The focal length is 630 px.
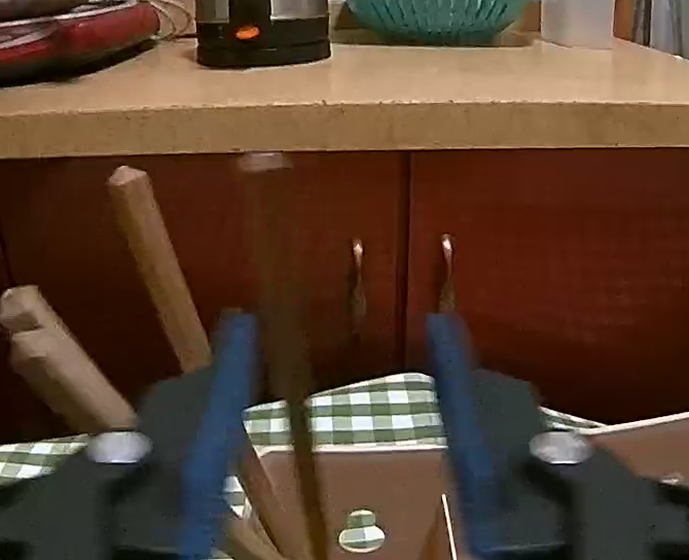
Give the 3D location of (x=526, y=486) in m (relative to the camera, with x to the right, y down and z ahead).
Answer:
(0.023, 0.027, 0.076)

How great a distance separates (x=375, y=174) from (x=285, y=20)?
0.216 metres

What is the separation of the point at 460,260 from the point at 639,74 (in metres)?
0.297

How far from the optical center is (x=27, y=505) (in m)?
0.074

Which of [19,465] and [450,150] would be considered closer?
[19,465]

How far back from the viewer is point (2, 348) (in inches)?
22.74

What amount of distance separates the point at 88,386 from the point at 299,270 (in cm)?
44.6

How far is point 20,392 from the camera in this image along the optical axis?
23.71 inches

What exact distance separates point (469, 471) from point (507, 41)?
0.829 metres

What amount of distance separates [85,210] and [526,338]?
0.417m

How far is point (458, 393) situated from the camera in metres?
0.095

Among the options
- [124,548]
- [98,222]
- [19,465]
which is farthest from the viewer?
[98,222]

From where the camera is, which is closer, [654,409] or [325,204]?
[325,204]

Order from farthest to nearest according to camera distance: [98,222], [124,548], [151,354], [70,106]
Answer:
[151,354] > [98,222] > [70,106] > [124,548]

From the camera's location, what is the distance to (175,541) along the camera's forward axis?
69 mm

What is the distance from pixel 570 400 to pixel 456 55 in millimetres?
410

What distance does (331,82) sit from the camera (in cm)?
53.2

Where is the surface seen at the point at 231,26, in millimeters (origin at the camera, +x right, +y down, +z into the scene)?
(-113, -248, 585)

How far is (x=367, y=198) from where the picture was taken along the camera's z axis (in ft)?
1.687

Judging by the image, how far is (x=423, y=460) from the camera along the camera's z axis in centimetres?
20.4

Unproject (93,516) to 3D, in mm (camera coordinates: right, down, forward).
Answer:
(-30, 30, 69)

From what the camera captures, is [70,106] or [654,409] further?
[654,409]

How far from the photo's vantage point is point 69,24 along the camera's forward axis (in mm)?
585
